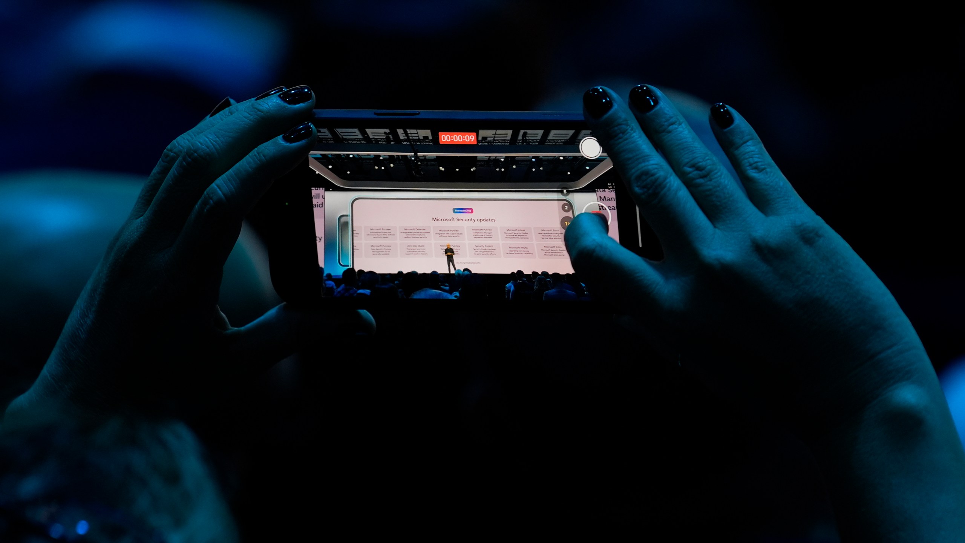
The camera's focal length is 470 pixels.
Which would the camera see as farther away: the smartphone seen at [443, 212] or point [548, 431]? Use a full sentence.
In this photo, of the smartphone seen at [443, 212] and point [548, 431], the more distant one is point [548, 431].

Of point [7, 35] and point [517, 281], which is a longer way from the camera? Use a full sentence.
Checking point [7, 35] against point [517, 281], the farther from the camera turns out to be point [7, 35].

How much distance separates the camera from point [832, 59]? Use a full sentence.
Point [832, 59] appears at a camera distance of 10.0 in.

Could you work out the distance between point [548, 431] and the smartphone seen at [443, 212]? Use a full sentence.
Point [548, 431] and the smartphone seen at [443, 212] sit about 5.4 in from each other.

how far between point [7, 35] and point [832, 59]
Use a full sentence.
The real-world distance between point [7, 35] and point [832, 59] is approximately 16.7 in.

